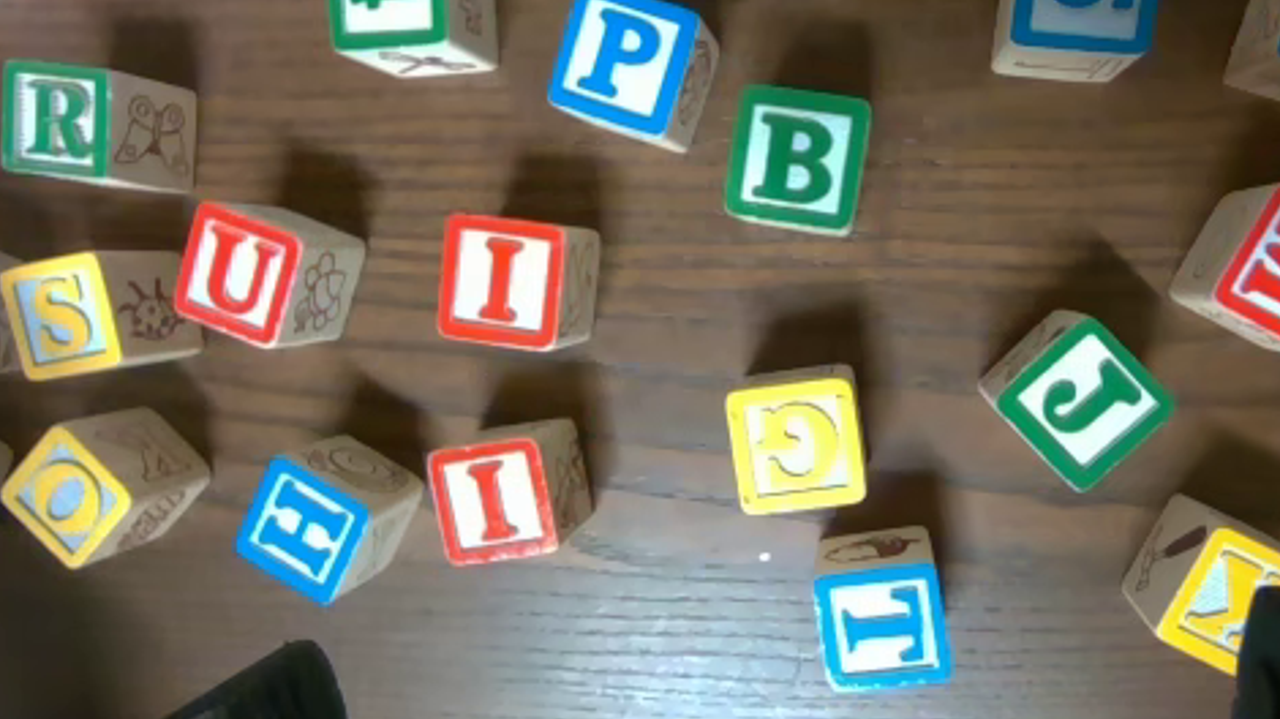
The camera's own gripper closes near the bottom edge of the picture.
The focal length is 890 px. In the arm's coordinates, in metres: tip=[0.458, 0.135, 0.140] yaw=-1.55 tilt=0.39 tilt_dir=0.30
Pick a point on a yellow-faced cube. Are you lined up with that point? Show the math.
Yellow-faced cube: at (791, 409)
Spot straight below the gripper: (819, 489)
Offset right in the picture ~ -0.007 m
Offset up in the picture ~ 0.019 m
Picture right, in the arm's axes = (cos(yaw), sin(yaw)) = (cos(-1.55), sin(-1.55)) = (0.021, -1.000)
Picture up, in the arm's axes = (-sin(yaw), cos(yaw)) = (1.000, 0.021)
Move = offset right * picture right + offset up * picture up = -0.007 * (0.021, -1.000) + 0.019 * (1.000, 0.021) = (0.019, 0.007) m
Goal = tip + move = (0.458, 0.135) + (0.019, 0.007) = (0.477, 0.142) m
Distance to move = sqrt(0.019**2 + 0.007**2) = 0.02025 m
Lined up (within 0.02 m)? 0.02025 >= 0.02, so no
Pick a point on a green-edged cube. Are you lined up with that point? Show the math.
Green-edged cube: at (799, 159)
Spot straight below the gripper: (819, 489)
Offset right in the picture ~ -0.004 m
Offset up in the picture ~ 0.077 m
Picture right, in the arm's axes = (cos(yaw), sin(yaw)) = (cos(-1.55), sin(-1.55)) = (0.021, -1.000)
Picture up, in the arm's axes = (-sin(yaw), cos(yaw)) = (1.000, 0.021)
Move = offset right * picture right + offset up * picture up = -0.004 * (0.021, -1.000) + 0.077 * (1.000, 0.021) = (0.077, 0.006) m
Goal = tip + move = (0.458, 0.135) + (0.077, 0.006) = (0.535, 0.141) m
Distance to move = sqrt(0.077**2 + 0.006**2) = 0.077 m
Lined up (within 0.02 m)? 0.077 >= 0.02, so no
